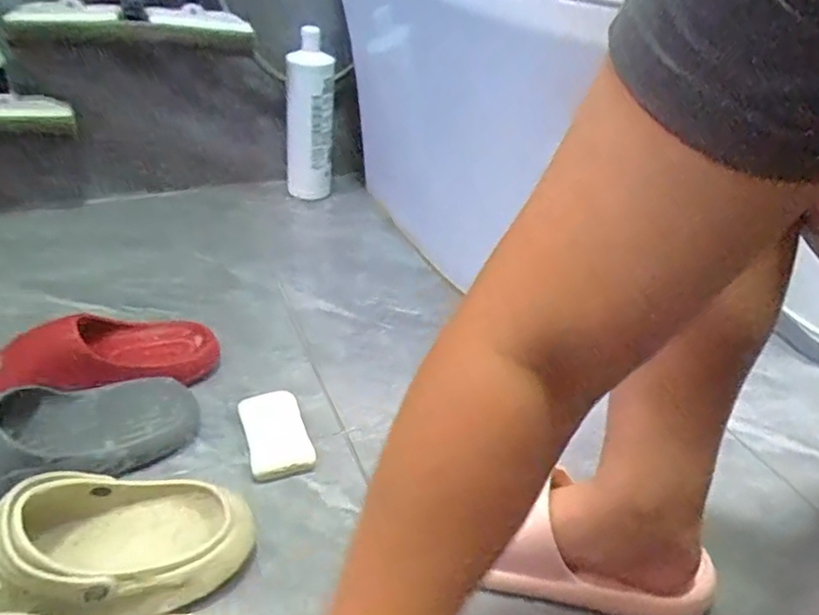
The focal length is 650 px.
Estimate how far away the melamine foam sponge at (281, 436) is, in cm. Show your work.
Opposite edges: (266, 392), (287, 476)
Real span ≈ 8.7 cm
Apparent span = √((287 − 266)² + (476 − 392)²) = 87 px
Depth = focal length × real span / apparent span = 650 × 8.7 / 87 = 65.0 cm
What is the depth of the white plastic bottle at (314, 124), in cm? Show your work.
Opposite edges: (310, 25), (310, 200)
Real span ≈ 29.0 cm
Apparent span = 200 − 25 = 175 px
Depth = focal length × real span / apparent span = 650 × 29.0 / 175 = 107.7 cm
